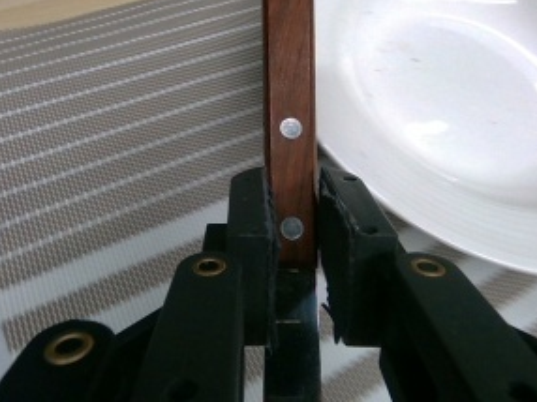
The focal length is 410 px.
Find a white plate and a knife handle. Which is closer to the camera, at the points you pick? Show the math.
White plate: at (485, 51), depth ≈ 22.3 cm
Knife handle: at (288, 40), depth ≈ 10.1 cm
Compare the depths: 10.1 < 22.3
Closer to the camera: knife handle
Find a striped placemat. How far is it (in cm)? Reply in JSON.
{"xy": [106, 100], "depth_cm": 18.9}
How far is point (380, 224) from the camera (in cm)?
7.9
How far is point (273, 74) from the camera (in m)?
0.100
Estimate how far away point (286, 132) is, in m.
0.099
